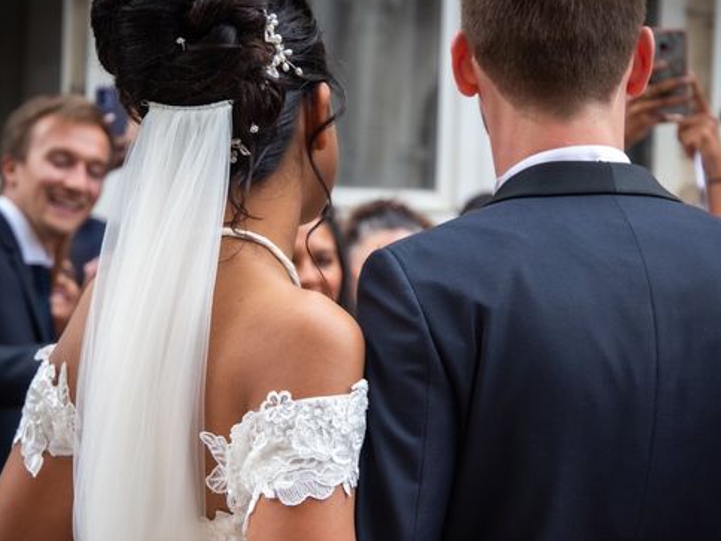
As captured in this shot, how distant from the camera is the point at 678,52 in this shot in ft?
12.2

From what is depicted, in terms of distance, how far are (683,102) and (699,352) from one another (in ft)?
6.42

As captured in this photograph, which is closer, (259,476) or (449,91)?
(259,476)

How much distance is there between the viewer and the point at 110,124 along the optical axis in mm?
4993

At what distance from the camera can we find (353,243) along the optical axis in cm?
475

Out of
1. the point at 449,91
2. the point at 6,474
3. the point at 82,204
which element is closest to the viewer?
the point at 6,474

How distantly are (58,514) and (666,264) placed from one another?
41.2 inches

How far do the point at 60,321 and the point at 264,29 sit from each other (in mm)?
2752

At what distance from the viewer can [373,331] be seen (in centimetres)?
188

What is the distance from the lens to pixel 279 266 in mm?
2027

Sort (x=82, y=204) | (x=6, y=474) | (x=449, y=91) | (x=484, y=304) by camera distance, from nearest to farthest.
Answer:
(x=484, y=304)
(x=6, y=474)
(x=82, y=204)
(x=449, y=91)

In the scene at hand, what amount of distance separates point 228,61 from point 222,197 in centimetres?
20

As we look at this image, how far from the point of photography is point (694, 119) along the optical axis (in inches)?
151

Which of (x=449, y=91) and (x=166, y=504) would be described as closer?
(x=166, y=504)

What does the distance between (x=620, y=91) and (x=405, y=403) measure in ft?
1.81

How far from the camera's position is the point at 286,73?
2059 millimetres

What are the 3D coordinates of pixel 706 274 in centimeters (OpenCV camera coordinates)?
(49, 1, 191)

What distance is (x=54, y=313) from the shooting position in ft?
15.0

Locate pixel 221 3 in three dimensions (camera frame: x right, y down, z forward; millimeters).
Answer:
(-201, -386, 1985)

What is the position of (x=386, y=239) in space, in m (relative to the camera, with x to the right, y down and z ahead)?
(0.09, -0.11, 4.63)

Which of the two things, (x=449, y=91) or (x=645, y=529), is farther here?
(x=449, y=91)

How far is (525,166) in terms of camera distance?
1967 mm

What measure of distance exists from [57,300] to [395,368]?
2928 mm
